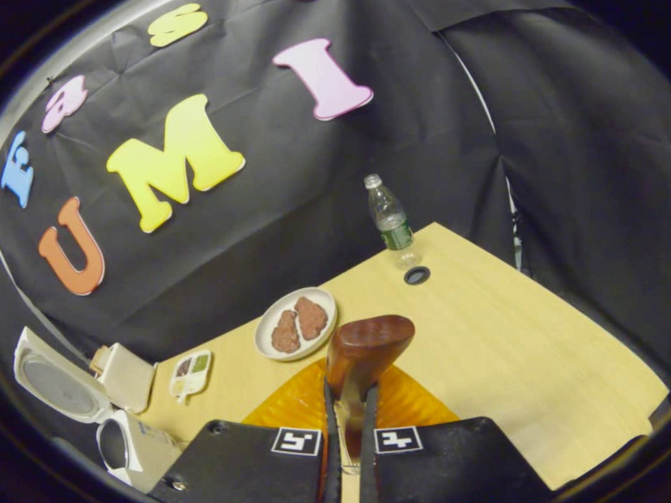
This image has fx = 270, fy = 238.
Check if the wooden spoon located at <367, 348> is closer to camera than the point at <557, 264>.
Yes.

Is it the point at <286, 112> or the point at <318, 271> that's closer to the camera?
the point at <286, 112>

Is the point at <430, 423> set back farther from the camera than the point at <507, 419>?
No.

